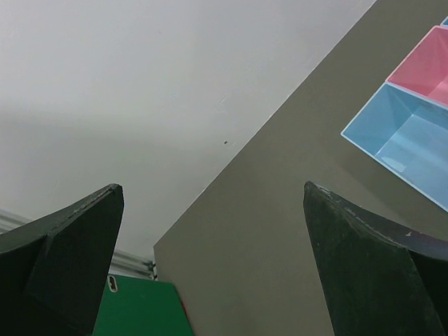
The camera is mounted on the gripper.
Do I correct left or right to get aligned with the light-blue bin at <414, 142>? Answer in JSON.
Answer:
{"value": "right"}
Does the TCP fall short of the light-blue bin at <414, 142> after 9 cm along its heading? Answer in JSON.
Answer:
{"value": true}
